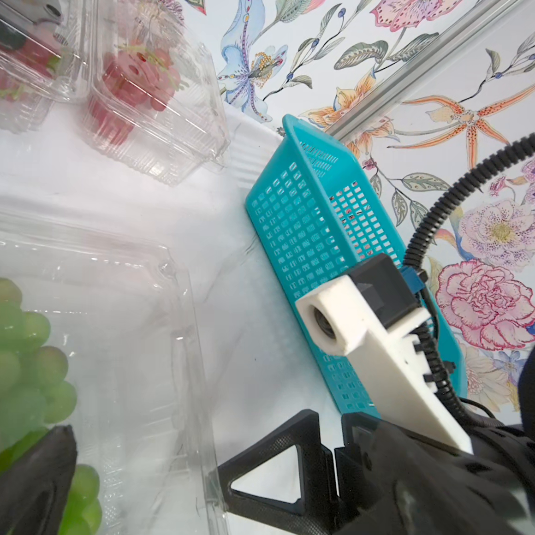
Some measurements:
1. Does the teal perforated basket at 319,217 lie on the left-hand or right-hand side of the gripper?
right
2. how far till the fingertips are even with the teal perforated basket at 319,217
9.5 in
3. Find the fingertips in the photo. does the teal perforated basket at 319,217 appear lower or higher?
higher
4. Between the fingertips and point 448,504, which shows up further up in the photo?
the fingertips
